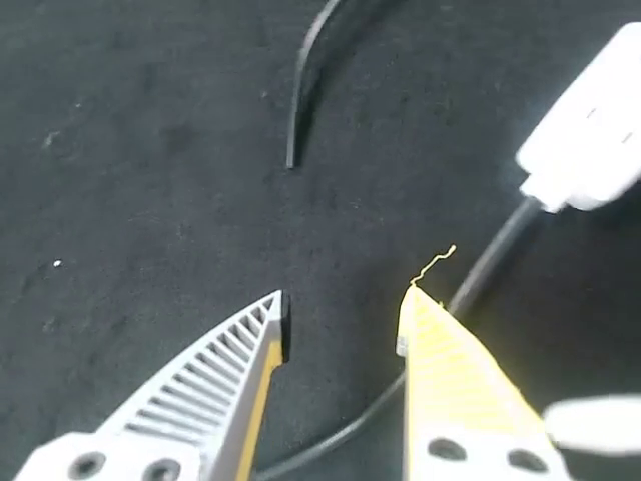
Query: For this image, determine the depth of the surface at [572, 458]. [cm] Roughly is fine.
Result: Approximately 13 cm.
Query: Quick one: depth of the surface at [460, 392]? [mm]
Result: Looks like 90 mm.
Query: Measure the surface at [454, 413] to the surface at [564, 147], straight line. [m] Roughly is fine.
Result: My estimate is 0.09 m.
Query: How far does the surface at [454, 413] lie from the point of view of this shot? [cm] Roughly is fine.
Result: The camera is 8 cm from the surface at [454, 413].
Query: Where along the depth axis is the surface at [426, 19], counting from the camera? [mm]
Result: It's about 167 mm away.
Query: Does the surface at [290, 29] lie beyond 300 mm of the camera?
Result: No.
